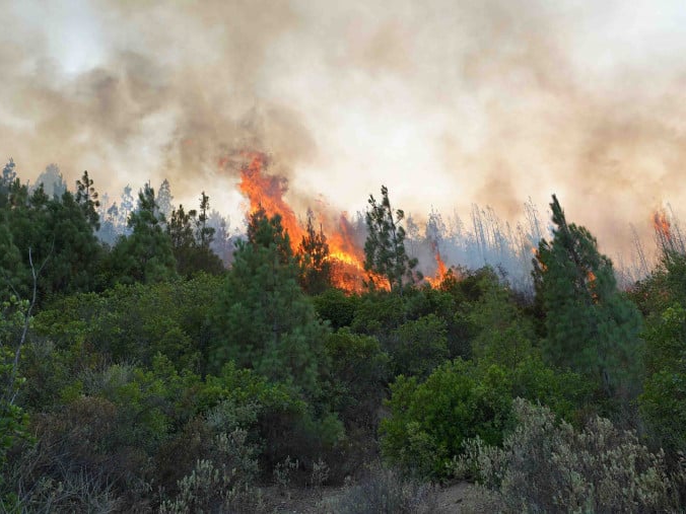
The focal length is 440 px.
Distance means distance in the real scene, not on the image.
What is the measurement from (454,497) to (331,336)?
1092 centimetres

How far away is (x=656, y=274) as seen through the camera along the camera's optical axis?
1416cm

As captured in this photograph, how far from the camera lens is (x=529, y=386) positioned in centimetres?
1057

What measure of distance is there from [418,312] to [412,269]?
8.80 ft

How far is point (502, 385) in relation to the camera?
9.84m

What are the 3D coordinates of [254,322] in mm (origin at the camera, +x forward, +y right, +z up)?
(15349, -2979, -2271)

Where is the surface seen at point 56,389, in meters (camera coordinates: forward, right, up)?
(8.71, -5.31, -2.49)

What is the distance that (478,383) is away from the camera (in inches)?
407

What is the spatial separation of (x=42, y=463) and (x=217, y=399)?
467cm

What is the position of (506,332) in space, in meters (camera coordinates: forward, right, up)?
(15.64, 6.06, -2.77)

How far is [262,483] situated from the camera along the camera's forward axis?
34.0 ft

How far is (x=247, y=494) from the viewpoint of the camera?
7.30 m

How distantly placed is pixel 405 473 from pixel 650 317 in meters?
14.0

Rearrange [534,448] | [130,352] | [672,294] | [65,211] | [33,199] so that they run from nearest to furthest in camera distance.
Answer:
[534,448]
[672,294]
[130,352]
[65,211]
[33,199]

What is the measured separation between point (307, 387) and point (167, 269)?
13.3 meters

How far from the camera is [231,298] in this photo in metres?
16.5

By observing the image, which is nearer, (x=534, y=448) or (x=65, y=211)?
(x=534, y=448)

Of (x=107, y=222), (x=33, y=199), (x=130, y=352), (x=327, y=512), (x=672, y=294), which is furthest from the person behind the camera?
(x=107, y=222)

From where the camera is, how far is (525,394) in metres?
10.3

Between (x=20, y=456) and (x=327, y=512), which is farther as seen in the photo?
(x=327, y=512)

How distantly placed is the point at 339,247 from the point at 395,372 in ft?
121

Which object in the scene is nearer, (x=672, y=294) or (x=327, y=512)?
(x=327, y=512)

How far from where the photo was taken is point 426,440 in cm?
920
